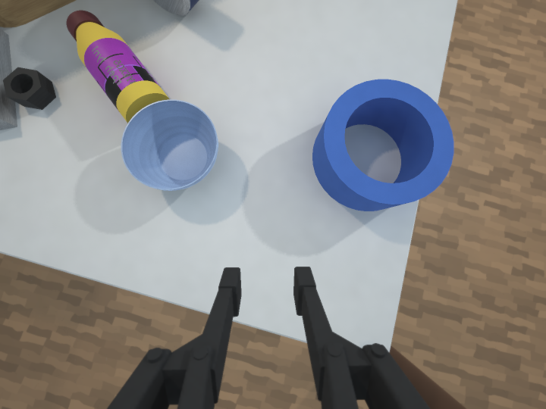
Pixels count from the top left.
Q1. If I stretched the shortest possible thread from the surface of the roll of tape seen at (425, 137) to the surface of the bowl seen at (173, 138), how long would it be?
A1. 8.9 centimeters

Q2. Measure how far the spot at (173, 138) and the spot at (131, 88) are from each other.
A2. 5.2 centimeters

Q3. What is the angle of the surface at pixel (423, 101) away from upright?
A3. 90 degrees

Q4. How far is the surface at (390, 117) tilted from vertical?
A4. 0 degrees

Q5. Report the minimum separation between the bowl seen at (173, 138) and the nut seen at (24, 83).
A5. 11.1 centimeters

